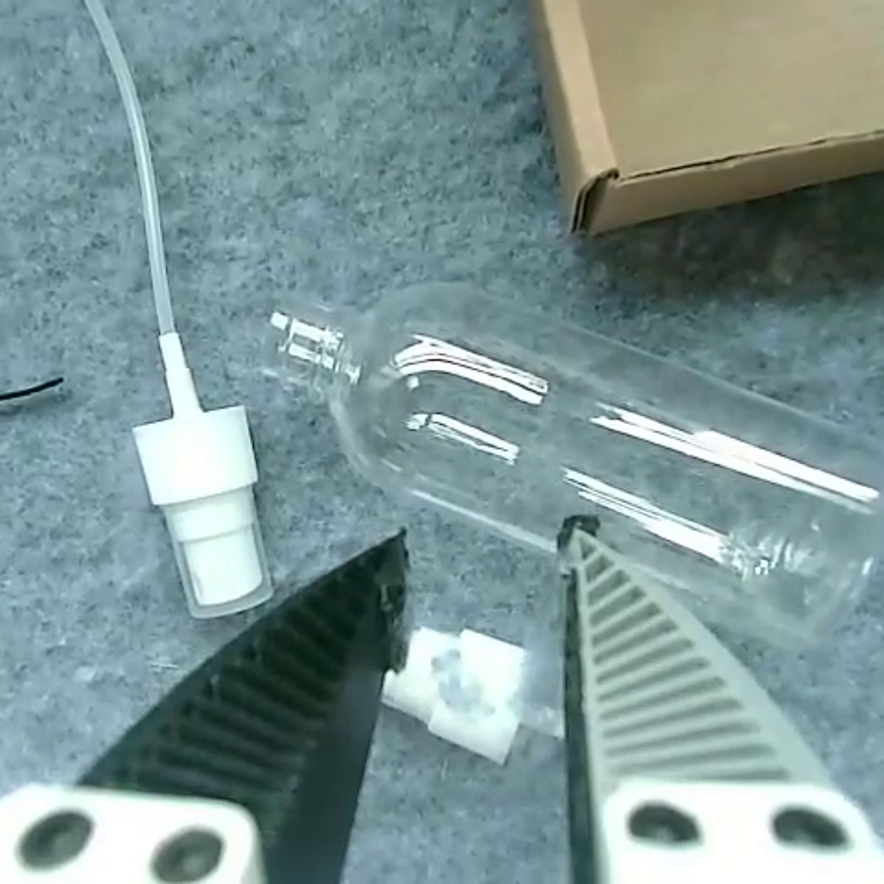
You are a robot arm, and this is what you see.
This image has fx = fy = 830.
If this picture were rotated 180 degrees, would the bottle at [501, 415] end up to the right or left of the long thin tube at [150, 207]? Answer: Left.
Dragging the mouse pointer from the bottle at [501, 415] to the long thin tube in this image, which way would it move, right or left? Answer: Left.
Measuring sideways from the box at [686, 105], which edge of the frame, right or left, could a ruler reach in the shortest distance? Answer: Right.
